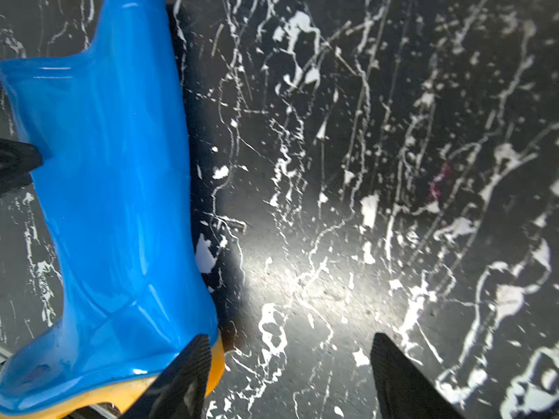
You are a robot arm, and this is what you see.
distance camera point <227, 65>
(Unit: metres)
Approximately 0.169 metres.
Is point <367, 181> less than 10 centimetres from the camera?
No.
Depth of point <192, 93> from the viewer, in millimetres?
Approximately 183 millimetres.
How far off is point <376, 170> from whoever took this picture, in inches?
Approximately 5.7 inches.
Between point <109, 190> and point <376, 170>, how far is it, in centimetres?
Approximately 20.8 centimetres.
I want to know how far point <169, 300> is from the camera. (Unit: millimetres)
Approximately 173 millimetres.
